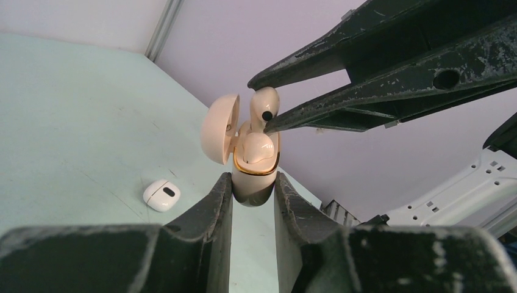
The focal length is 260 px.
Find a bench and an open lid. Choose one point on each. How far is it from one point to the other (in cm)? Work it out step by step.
Bench: at (73, 122), depth ≈ 41.9 cm
Open lid: at (219, 129), depth ≈ 11.8 cm
Difference in the image plane ≈ 28.5 cm
Depth difference = 41.9 − 11.8 = 30.1 cm
Total distance = √(difference in the image plane² + depth difference²) = √(28.5² + 30.1²) = 41.5 cm
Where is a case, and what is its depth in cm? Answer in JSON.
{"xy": [251, 190], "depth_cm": 12.5}
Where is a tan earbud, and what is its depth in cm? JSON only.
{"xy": [264, 106], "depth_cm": 12.5}
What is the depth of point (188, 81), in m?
0.832
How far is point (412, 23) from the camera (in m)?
0.123
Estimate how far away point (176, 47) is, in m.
0.825
